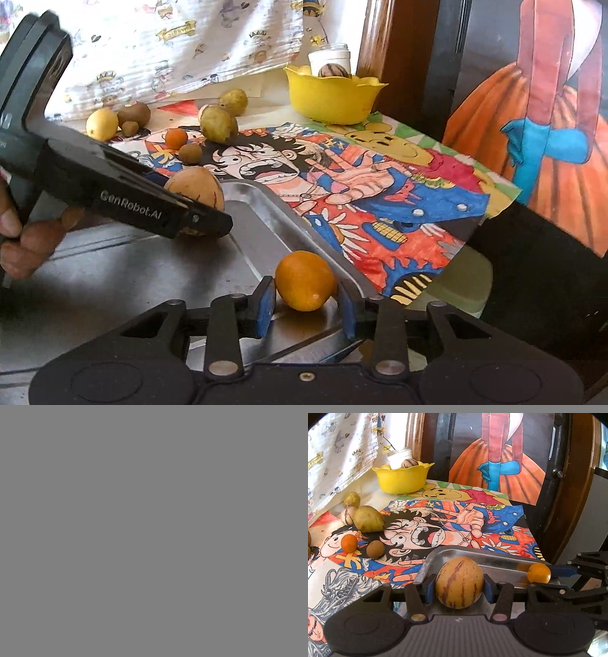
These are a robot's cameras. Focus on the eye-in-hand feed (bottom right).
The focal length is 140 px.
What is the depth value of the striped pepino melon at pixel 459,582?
117 millimeters
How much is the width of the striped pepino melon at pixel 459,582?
45 millimeters
